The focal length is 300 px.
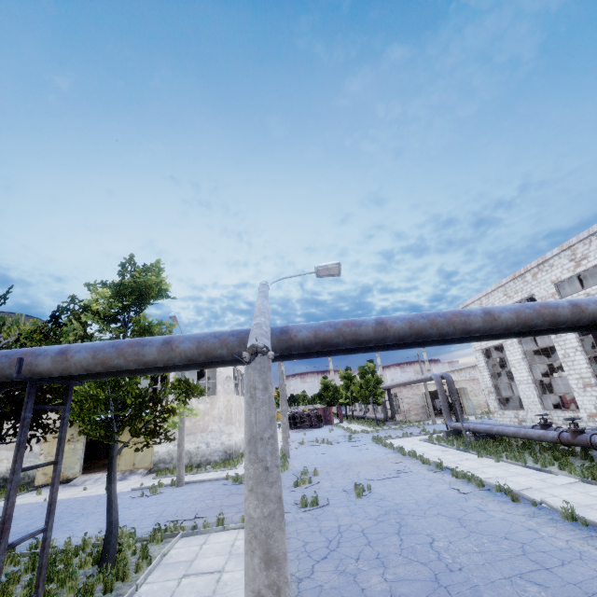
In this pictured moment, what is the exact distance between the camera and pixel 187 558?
28.6 feet

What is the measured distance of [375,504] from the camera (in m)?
11.5

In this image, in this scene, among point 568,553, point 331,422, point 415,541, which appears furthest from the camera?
point 331,422

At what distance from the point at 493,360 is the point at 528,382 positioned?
5610 mm

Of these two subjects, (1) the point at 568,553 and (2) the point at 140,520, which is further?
(2) the point at 140,520

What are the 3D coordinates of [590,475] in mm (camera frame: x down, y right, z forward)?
(6736, 11144, 11375)

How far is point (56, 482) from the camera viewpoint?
5.84m

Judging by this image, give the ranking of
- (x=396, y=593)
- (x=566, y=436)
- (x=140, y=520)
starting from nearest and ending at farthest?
1. (x=396, y=593)
2. (x=140, y=520)
3. (x=566, y=436)

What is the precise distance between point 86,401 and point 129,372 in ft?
13.0

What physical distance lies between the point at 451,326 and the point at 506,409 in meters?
24.8

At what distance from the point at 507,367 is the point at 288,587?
1211 inches

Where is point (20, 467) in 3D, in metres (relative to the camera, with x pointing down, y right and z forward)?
(2.90, -4.75, 5.11)

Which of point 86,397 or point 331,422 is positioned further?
point 331,422

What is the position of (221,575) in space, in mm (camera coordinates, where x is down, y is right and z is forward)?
(7054, -1963, 7613)

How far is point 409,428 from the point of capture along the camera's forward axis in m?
35.3

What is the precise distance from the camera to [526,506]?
32.1 feet

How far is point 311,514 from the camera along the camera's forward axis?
36.6 ft

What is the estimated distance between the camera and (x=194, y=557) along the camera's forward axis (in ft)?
28.7

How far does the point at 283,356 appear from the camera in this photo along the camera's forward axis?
659cm

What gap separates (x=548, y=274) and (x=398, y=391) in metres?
29.1

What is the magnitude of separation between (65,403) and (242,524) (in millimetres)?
7737

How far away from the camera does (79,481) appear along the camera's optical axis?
22500 mm
